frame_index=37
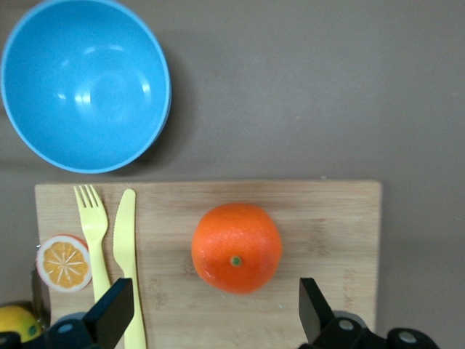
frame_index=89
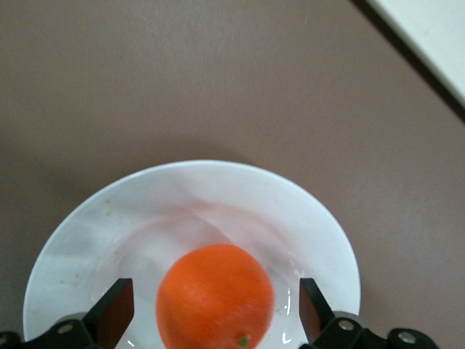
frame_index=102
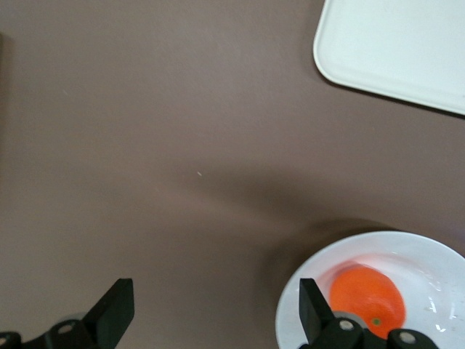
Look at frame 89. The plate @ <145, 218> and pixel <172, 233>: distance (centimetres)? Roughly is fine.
2 centimeters
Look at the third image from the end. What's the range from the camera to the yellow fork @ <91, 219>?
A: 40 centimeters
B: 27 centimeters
B
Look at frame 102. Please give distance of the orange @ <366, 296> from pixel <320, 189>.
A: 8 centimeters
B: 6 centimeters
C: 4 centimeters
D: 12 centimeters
D
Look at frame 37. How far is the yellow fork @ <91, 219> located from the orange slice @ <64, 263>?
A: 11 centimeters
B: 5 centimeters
B
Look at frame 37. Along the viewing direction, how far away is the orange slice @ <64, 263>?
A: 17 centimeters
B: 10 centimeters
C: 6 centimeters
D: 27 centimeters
D
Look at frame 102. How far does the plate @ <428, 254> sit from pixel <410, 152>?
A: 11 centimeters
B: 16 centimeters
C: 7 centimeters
A
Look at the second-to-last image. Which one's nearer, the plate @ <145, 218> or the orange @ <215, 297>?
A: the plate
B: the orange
B
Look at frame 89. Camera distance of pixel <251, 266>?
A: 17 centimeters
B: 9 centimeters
A
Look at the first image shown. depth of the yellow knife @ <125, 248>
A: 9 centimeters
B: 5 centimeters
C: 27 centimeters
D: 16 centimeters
C
